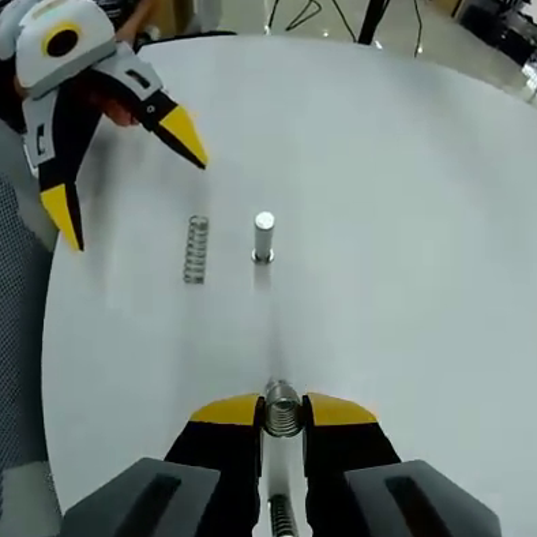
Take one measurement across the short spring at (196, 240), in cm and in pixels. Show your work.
True size ≈ 5.4 cm
Edges: (193, 282), (199, 215)
Size in the image = √((199 − 193)² + (282 − 215)²) = 67 px
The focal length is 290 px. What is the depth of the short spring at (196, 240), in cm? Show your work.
Distance = focal length × true size ÷ size in the image = 290 × 5.4 ÷ 67 = 23.4 cm
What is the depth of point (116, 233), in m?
0.227
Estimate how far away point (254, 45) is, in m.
0.339
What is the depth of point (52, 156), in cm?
14.3
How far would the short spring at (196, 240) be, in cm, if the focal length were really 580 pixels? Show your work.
Distance = focal length × true size ÷ size in the image = 580 × 5.4 ÷ 67 = 46.7 cm
